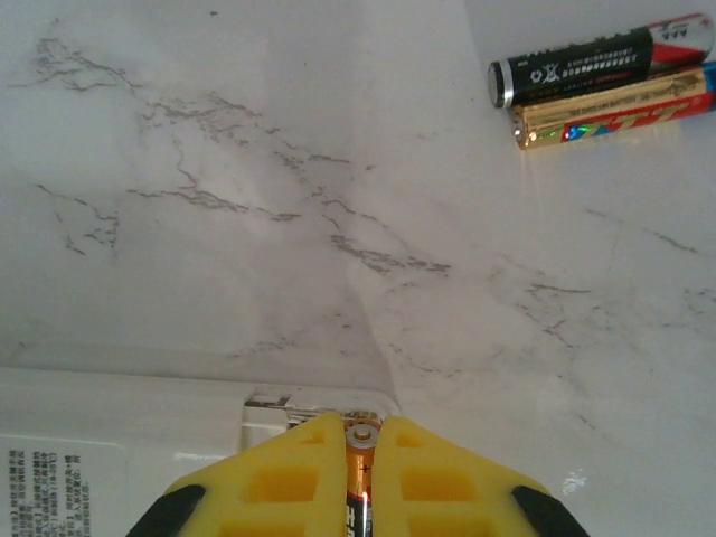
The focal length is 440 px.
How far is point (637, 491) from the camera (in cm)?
10.1
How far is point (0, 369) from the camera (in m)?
0.121
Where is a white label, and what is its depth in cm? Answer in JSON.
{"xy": [63, 489], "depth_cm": 10.4}
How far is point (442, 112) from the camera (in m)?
0.104
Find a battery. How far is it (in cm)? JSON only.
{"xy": [615, 60], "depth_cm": 8.9}
